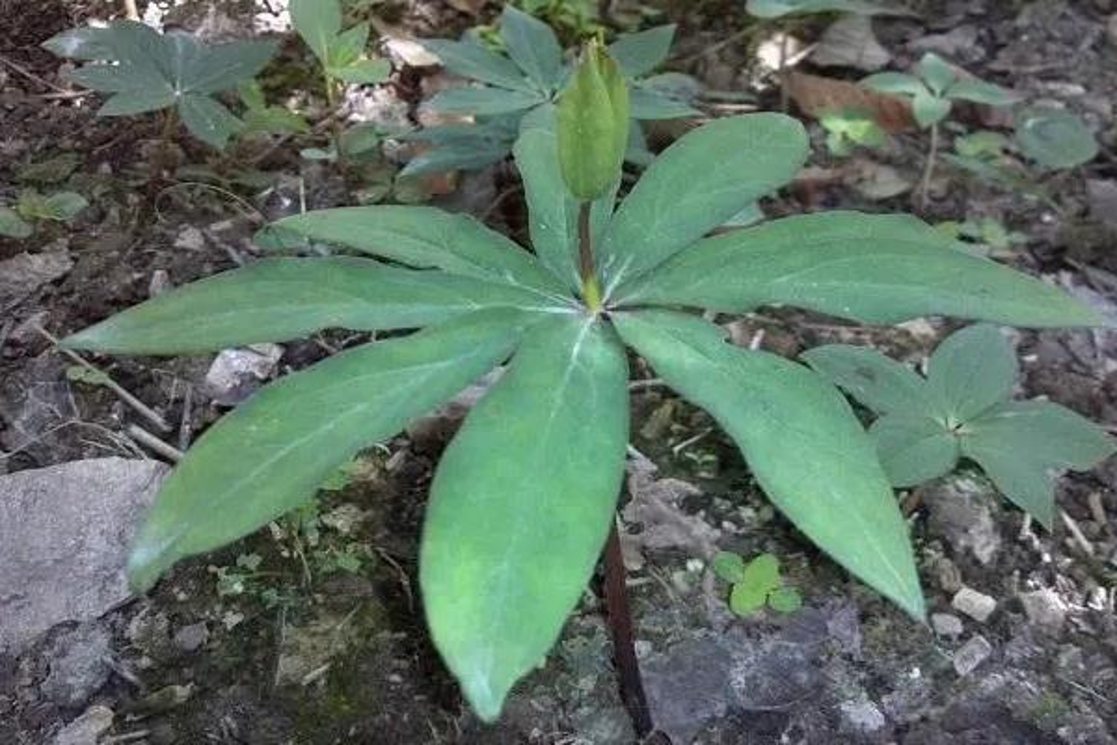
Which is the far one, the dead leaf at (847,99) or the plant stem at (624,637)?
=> The dead leaf
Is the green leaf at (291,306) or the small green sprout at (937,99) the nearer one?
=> The green leaf
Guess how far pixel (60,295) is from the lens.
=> Roughly 71.2 cm
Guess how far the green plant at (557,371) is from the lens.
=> Roughly 49.3 cm
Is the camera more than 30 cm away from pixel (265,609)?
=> Yes
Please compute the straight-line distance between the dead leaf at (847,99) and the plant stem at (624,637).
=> Roughly 36.0 cm
